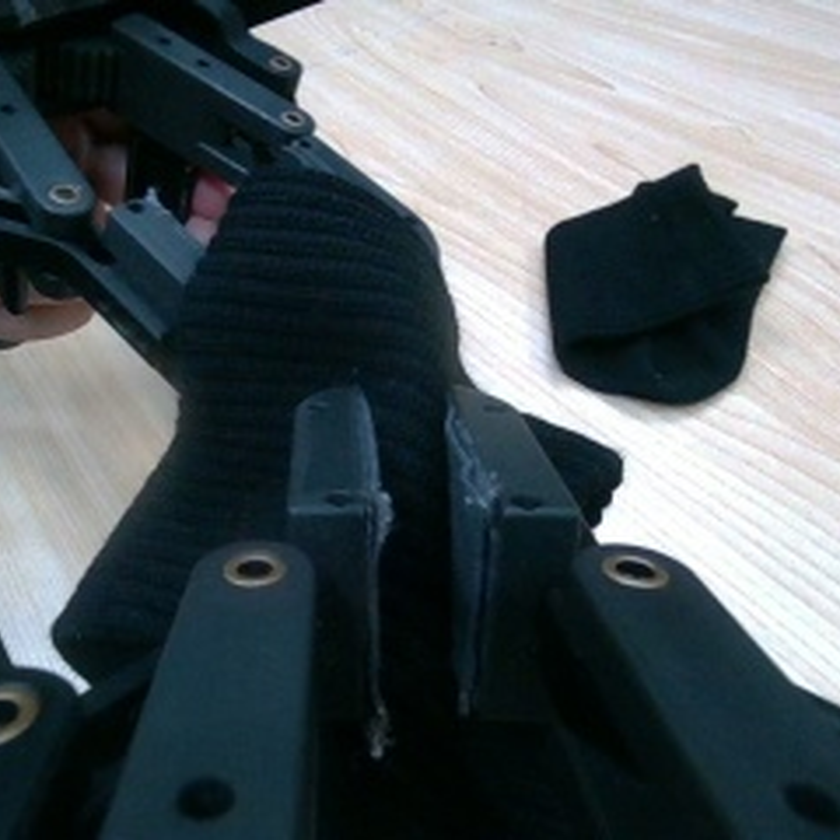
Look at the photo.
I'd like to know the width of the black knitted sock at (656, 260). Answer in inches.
Somewhere near 3.2 inches.

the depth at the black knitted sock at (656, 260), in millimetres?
Maybe 290 millimetres.

